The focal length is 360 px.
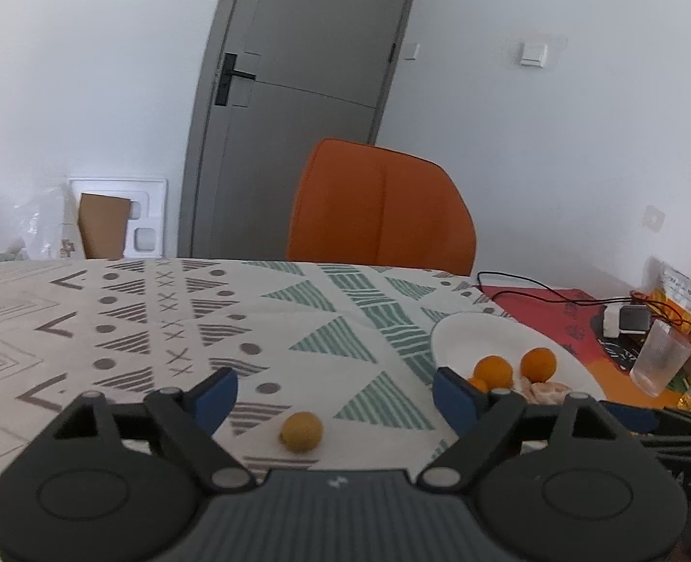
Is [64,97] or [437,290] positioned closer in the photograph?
[437,290]

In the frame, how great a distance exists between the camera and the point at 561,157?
0.840 meters

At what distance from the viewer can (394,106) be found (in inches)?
61.24

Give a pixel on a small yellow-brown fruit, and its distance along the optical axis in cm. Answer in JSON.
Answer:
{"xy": [301, 431], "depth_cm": 21.1}

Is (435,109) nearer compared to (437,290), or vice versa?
(437,290)

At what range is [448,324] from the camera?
13.64 inches

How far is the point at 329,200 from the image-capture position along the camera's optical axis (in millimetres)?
680

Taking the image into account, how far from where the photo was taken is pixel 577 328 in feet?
1.786

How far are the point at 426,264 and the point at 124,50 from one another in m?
1.413

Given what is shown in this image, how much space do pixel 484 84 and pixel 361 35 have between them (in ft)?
2.292

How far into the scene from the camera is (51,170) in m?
1.096

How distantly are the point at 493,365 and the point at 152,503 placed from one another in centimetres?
30.5

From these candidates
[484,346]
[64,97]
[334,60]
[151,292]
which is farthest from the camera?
[334,60]

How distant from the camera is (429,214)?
827 mm

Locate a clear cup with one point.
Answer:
(661,359)

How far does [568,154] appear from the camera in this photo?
81.6 cm

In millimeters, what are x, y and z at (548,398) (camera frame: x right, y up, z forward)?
(191, -109, 285)

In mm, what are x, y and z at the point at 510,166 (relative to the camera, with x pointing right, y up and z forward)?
(519, 362, 1007)

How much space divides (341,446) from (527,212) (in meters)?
0.965
